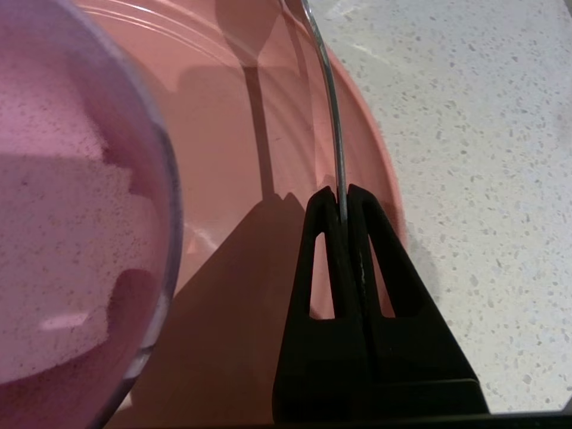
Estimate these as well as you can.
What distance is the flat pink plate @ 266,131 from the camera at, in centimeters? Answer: Approx. 15.8cm
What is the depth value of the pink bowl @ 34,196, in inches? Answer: Approx. 4.8in
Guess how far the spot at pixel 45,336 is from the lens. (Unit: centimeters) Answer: Approx. 11.5cm
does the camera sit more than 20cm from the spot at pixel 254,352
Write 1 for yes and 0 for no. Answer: 0
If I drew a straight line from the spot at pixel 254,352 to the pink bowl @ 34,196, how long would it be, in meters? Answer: Approx. 0.084m
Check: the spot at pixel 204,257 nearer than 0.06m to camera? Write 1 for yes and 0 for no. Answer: 0
